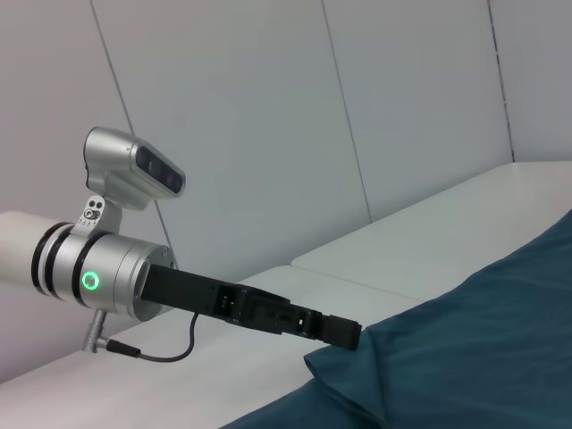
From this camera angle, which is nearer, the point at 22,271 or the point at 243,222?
the point at 22,271

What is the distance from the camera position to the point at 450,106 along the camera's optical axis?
1127 mm

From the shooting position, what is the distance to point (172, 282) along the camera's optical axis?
0.420 metres

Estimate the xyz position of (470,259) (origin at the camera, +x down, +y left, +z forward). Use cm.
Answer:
(5.7, -23.9, 72.2)

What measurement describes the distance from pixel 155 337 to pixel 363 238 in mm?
395

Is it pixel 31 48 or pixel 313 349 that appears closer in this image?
pixel 313 349

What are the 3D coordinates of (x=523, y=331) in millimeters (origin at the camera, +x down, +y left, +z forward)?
(107, -219, 514)

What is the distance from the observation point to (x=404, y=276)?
72.7 cm

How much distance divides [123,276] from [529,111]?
0.998m

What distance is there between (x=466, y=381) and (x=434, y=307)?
0.151 m

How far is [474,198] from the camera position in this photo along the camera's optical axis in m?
1.005

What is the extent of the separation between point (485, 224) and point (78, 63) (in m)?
0.652

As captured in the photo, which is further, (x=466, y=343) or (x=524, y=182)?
(x=524, y=182)

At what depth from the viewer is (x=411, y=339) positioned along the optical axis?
1.783 feet

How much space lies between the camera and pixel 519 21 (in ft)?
3.574

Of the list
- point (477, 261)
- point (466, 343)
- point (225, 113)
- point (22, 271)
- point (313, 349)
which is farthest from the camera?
point (225, 113)

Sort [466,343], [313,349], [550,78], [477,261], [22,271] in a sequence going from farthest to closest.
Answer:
[550,78] → [477,261] → [313,349] → [466,343] → [22,271]

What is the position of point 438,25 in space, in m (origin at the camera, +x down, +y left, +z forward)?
(-0.381, -0.293, 1.085)

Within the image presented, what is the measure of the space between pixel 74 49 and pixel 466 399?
68.2 cm

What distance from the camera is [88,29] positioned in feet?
2.570

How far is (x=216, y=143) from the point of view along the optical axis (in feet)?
2.943

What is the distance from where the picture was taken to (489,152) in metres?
1.197

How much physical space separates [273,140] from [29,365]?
0.513 meters
